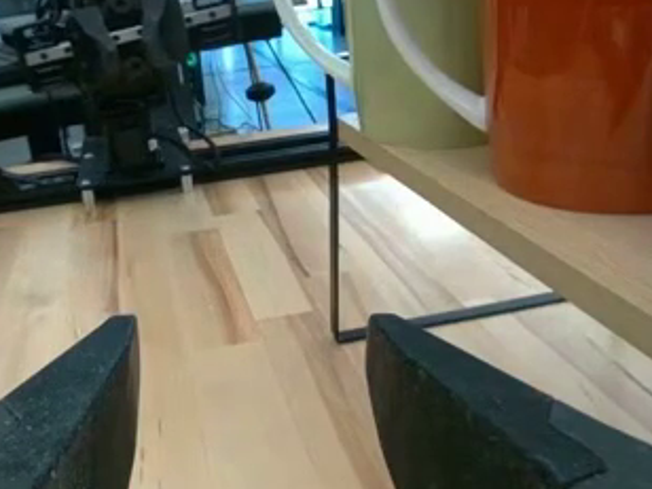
Can you tell how far the spot at (x=85, y=79) is from the camera?

52.6 cm

Please determine how far apart the spot at (x=191, y=320) and the spot at (x=85, y=79) are.

21.8 cm

What's the range from the camera to the spot at (x=191, y=320)?

47.5 cm

Is the spot at (x=636, y=223) more distant from the camera than 10 cm? True or false?

True

From the spot at (x=142, y=96), how far is the spot at (x=559, y=443)?

68.4 cm

I'm trying to tell which is farther from the camera, the spot at (x=449, y=145) or the spot at (x=70, y=64).

The spot at (x=70, y=64)

camera to the spot at (x=142, y=96) distance pls

69.6 cm

What distance is the spot at (x=559, y=443) from the camera at?

7.1 cm

